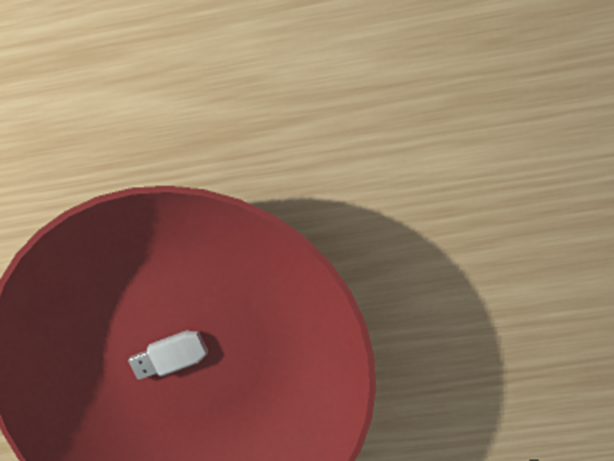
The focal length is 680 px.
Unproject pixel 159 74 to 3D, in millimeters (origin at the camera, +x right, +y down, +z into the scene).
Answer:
(-70, -74, 318)

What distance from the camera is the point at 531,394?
0.36 meters

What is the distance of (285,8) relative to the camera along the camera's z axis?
307 millimetres

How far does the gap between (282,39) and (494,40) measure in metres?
0.10

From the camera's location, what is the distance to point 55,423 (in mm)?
350

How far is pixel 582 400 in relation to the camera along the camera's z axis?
35.5 cm

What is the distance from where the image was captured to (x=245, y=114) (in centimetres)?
32.1

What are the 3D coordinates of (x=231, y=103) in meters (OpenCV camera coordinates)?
(-0.036, -0.060, 0.320)

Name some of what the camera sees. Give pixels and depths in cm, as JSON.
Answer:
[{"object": "bowl", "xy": [205, 418], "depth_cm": 36.5}, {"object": "USB stick", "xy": [170, 354], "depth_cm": 34.7}]

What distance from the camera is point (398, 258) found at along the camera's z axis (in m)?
0.34

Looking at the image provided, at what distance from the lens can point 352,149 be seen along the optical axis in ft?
1.06

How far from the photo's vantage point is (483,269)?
0.34 metres
